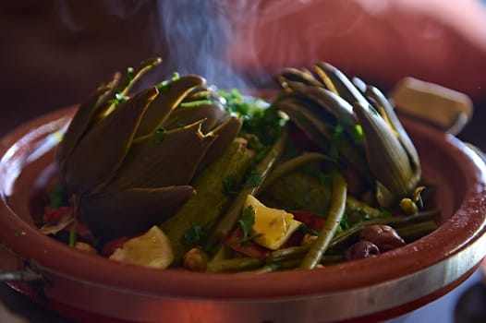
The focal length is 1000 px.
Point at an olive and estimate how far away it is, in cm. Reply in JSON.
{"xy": [382, 236], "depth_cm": 52.6}
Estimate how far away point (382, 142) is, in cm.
56.5
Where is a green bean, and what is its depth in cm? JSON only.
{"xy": [356, 228], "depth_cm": 54.3}
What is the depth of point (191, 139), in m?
0.535
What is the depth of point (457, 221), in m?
0.532
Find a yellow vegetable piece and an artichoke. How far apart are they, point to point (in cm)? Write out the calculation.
Yellow vegetable piece: pixel (146, 250), depth ≈ 52.0 cm
Artichoke: pixel (140, 150), depth ≈ 54.5 cm
Gap across the image ≈ 5.3 cm
Depth gap = 54.5 − 52.0 = 2.5 cm
Straight-line distance = √(gap across the image² + depth gap²) = √(5.3² + 2.5²) = 5.9 cm
